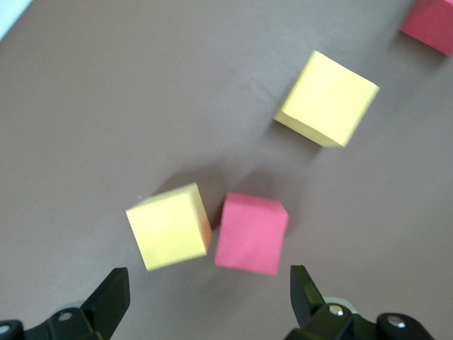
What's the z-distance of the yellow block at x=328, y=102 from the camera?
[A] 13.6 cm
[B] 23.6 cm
B

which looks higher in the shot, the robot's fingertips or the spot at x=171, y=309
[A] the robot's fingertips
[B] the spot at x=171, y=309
A

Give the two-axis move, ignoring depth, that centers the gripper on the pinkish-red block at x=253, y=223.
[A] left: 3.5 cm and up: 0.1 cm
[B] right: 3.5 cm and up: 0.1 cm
B

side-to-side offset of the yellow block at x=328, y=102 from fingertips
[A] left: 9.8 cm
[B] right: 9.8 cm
B

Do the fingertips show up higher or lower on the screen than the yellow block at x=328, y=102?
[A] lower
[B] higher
A

